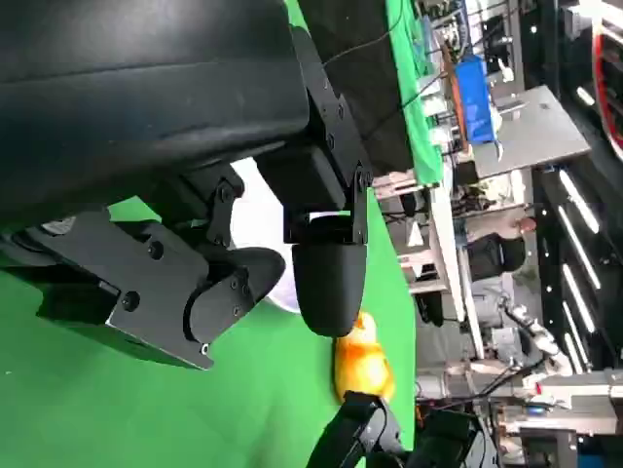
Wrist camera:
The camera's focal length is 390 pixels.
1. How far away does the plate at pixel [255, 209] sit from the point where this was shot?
It's roughly 299 mm from the lens.
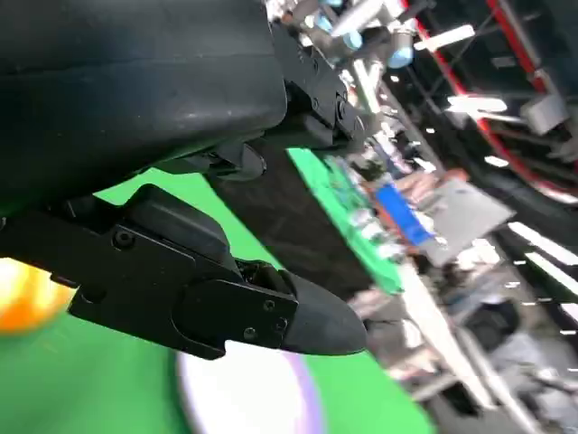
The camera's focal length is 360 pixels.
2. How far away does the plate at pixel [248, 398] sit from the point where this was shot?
It's roughly 349 mm from the lens.
